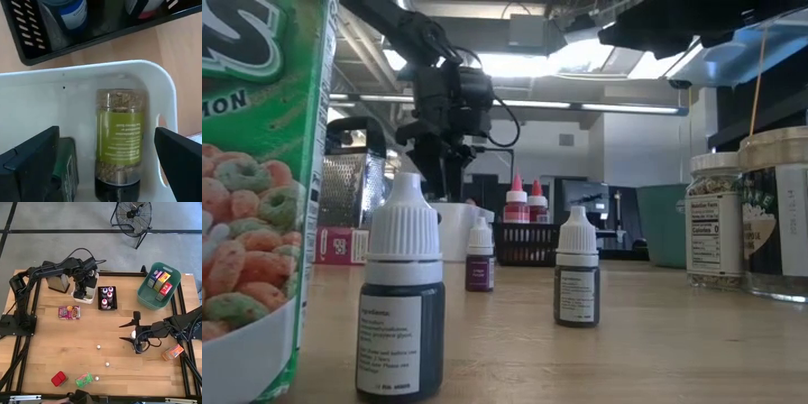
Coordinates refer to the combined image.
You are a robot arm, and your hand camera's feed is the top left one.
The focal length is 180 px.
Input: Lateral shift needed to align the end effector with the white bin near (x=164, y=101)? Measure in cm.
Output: 4.5 cm to the right.
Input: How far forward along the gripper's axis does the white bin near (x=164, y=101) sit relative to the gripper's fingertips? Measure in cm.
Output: 3.2 cm.
